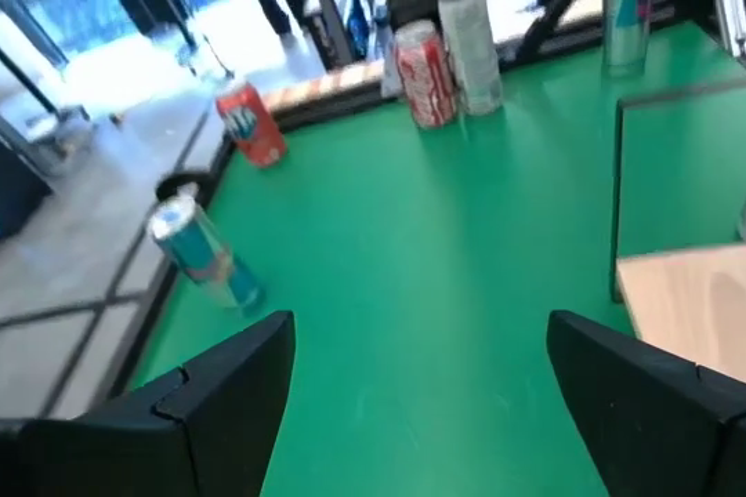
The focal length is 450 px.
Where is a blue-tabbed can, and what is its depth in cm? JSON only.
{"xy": [180, 227], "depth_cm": 40.7}
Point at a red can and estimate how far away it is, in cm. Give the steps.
Pixel: (252, 126)
Edge pixels: (228, 89), (273, 163)
Size in pixels = √((273 − 228)² + (163 − 89)²) = 87 px
Physical size ≈ 12.3 cm
Distance = focal length × physical size ÷ size in pixels = 450 × 12.3 ÷ 87 = 63.6 cm
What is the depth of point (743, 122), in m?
0.45
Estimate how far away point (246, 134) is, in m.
0.66
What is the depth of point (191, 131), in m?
3.15
